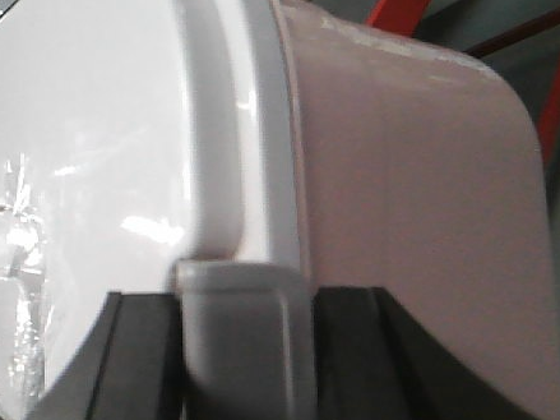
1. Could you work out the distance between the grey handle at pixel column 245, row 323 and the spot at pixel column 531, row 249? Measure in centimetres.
Looks like 10.9 centimetres.
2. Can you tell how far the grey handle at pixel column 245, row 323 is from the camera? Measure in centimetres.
10.1 centimetres from the camera.
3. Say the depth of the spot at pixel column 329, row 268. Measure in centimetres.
Estimated at 12.0 centimetres.
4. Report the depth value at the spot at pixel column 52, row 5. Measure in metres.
I'd estimate 0.170 metres.
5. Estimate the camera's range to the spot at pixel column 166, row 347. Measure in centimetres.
It's roughly 9.0 centimetres from the lens.
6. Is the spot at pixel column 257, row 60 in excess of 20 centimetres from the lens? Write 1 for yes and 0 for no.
0
